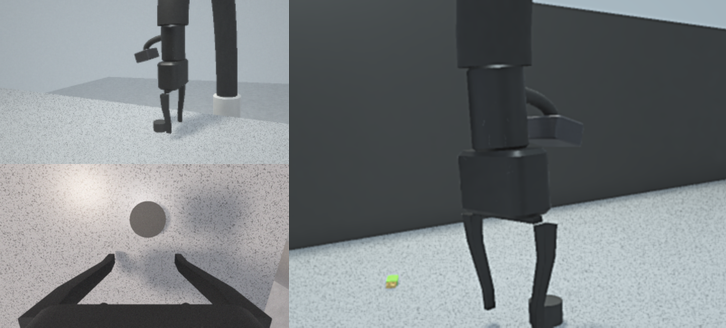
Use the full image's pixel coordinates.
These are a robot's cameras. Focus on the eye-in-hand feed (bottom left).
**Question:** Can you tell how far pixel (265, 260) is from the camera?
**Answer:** 18.6 cm

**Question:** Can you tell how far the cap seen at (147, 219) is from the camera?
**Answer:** 15.0 cm

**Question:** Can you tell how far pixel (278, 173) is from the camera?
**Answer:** 16.1 cm

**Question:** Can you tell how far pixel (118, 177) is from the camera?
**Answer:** 16.0 cm

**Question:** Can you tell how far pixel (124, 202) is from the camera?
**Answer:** 16.7 cm

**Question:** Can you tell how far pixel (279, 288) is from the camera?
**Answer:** 108.8 cm

